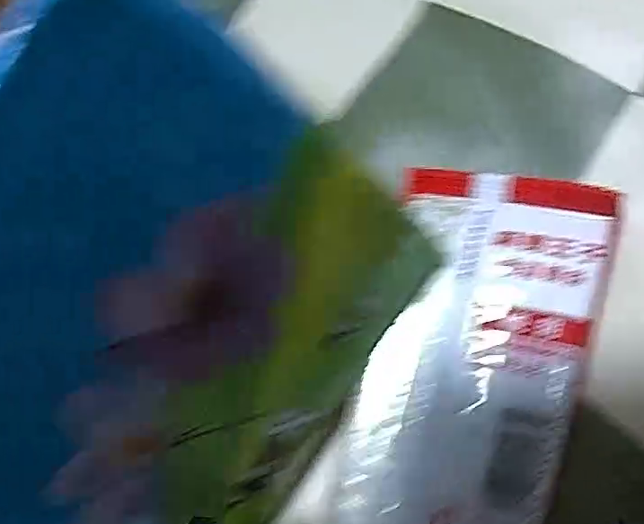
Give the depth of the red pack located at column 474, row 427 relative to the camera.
13.3 cm
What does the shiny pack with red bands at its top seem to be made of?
It seems to be made of clear, shiny plastic.
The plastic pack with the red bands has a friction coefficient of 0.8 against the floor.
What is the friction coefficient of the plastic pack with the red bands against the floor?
Its friction coefficient against the floor is 0.8.
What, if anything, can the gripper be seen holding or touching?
No gripper contact is clearly visible
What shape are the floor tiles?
The floor tiles look square.
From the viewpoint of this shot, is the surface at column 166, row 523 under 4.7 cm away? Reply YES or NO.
NO
